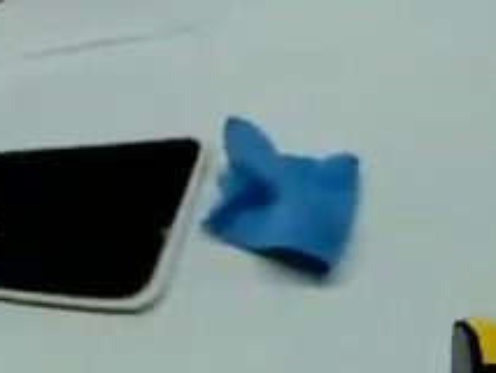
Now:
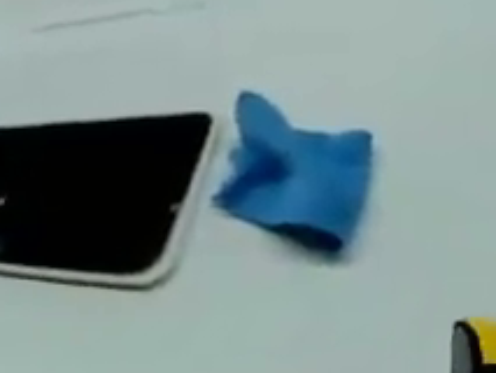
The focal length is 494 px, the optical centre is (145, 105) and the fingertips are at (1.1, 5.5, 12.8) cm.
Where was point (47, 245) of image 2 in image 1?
[38, 271]
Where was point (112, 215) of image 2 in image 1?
[103, 240]
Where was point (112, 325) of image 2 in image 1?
[104, 348]
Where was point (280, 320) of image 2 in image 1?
[270, 342]
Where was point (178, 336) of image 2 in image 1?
[169, 359]
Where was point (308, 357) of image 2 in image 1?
out of view
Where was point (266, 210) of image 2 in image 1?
[254, 235]
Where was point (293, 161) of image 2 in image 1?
[279, 187]
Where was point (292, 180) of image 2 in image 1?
[278, 205]
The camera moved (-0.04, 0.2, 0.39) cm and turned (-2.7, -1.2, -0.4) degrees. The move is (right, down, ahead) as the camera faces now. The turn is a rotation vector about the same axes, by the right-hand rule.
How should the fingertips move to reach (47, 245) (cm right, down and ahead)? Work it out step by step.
Match in image 1: (38, 271)
Lens distortion: too large to triangulate
Depth ≈ 28.1 cm
Right of the camera ≈ -5.8 cm
Down from the camera ≈ 8.4 cm
Offset = (right, down, depth) − fingertips = (-5.8, 8.4, 28.1) − (1.1, 5.5, 12.8) = (-6.9, 2.9, 15.3) cm
Between the fingers? no
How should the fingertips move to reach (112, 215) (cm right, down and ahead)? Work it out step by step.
Match in image 1: (103, 240)
Lens distortion: small
Without the rotation = (103, 240) rotated by (2.7, 1.2, 0.4) degrees = (113, 215)
Parallax in x = 113 − 112 = 1 px, too small to triangulate
Depth ≈ 29.0 cm
Right of the camera = (x − centre x) × depth ÷ focal length = (112 − 145) × 29.0 ÷ 494 = -1.9 cm
Down from the camera = (y − centre y) × depth ÷ focal length = (215 − 105) × 29.0 ÷ 494 = 6.5 cm
Offset = (right, down, depth) − fingertips = (-1.9, 6.5, 29.0) − (1.1, 5.5, 12.8) = (-3.0, 1.0, 16.2) cm
Between the fingers? no
